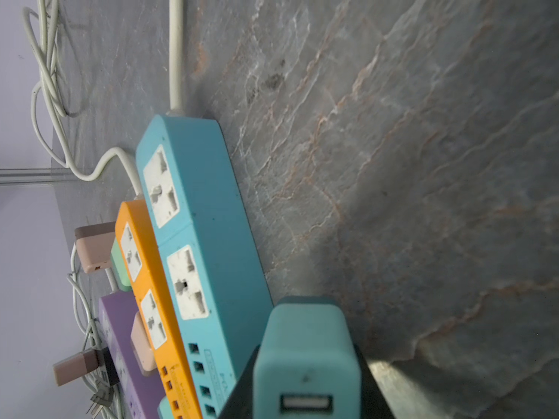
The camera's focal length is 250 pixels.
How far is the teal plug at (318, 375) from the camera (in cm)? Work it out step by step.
Real size: about 2.6 cm
Opposite edges: (252, 375), (362, 375)
Size in pixels = 362 - 252 = 110 px
Distance from the camera = focal length * real size / size in pixels = 250 * 2.6 / 110 = 5.9 cm
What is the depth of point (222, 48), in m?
0.133
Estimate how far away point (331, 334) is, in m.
0.069
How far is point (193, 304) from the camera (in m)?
0.127
